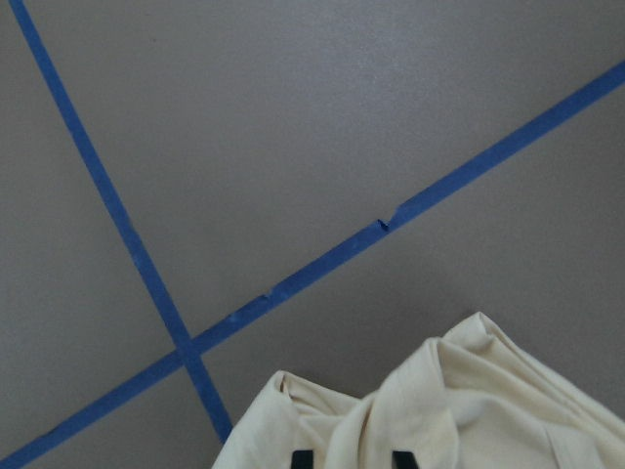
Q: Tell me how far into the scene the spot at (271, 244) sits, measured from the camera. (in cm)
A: Roughly 25.0 cm from the viewpoint.
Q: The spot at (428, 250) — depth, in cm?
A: About 23.2 cm.
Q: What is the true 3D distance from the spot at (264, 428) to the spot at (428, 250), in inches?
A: About 4.7 in.
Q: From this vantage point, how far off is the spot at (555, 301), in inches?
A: Roughly 8.5 in.
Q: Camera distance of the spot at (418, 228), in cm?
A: Maybe 23.5 cm.
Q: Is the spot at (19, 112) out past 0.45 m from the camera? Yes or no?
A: no
